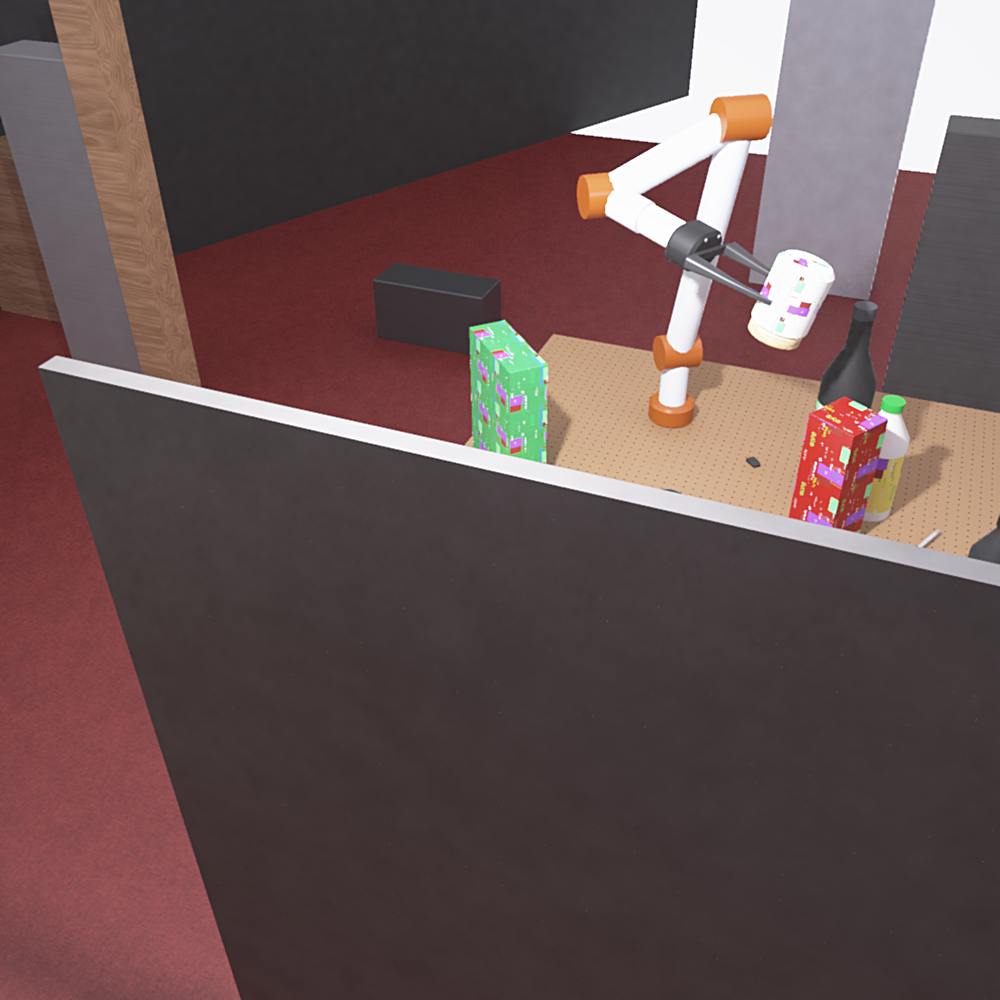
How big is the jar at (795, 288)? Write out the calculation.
Actual span ≈ 11.9 cm
Endpoints: (767, 344), (812, 255)
Span in the image = √((812 − 767)² + (344 − 255)²) = 100 px
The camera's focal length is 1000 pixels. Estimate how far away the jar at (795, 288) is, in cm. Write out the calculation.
Depth = focal length × actual span / span in the image = 1000 × 11.9 / 100 = 119.0 cm
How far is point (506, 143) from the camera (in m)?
5.388
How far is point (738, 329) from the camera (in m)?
3.720
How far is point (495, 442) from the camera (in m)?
1.531
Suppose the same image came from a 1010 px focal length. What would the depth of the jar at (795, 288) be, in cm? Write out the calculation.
Depth = focal length × actual span / span in the image = 1010 × 11.9 / 100 = 120.2 cm
